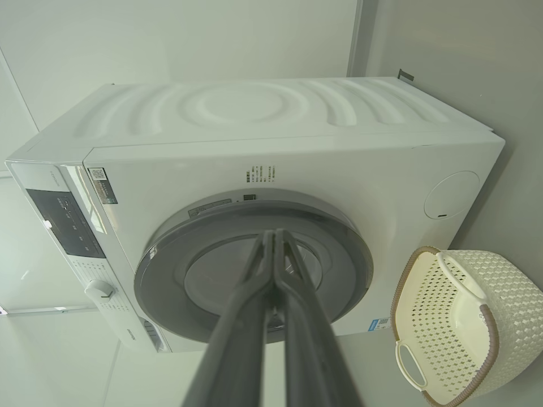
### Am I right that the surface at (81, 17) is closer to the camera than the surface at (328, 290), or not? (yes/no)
no

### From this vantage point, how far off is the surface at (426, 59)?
Its depth is about 0.664 meters.

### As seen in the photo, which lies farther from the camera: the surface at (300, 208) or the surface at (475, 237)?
The surface at (475, 237).

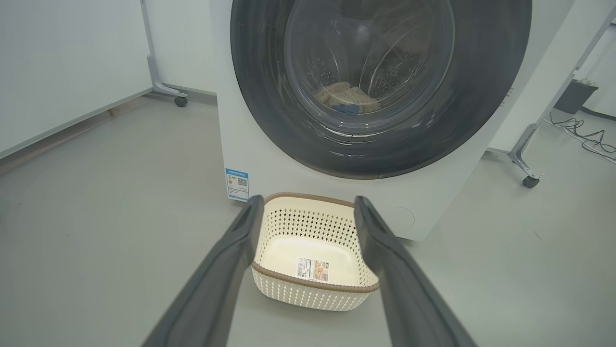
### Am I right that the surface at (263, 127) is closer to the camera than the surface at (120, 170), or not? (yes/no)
yes

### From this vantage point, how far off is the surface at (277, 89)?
Its depth is about 0.462 meters.

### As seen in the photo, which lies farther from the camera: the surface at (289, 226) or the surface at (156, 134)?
The surface at (156, 134).

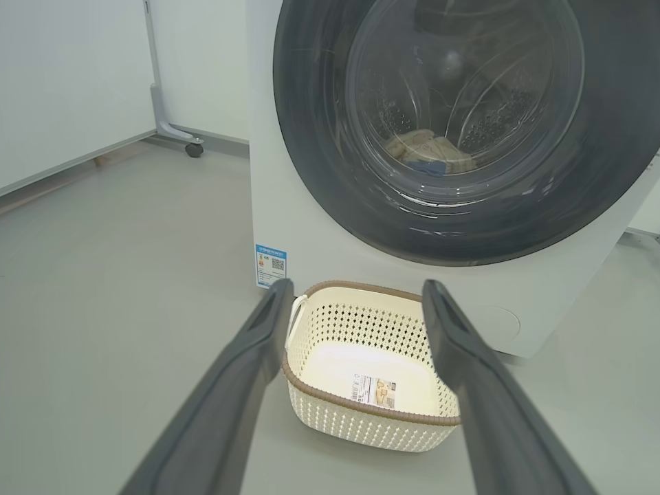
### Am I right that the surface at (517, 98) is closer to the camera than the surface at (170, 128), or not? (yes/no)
yes

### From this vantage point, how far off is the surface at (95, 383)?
Its depth is about 0.563 meters.

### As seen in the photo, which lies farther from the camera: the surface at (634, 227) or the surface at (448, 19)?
The surface at (634, 227).

